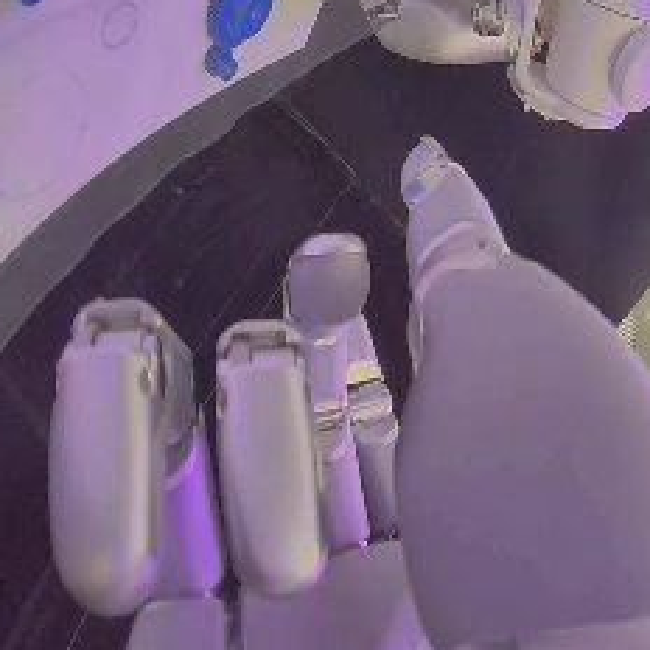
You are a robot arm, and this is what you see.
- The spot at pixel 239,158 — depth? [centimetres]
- Its depth is about 80.4 centimetres.
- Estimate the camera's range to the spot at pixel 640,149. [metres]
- Depth: 0.822 metres.
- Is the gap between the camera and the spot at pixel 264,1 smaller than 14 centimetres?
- No
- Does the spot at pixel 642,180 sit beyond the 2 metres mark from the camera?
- No
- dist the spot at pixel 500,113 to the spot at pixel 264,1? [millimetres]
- Straight line: 888 millimetres.
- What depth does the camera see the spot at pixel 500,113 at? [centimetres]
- That's 90.3 centimetres.
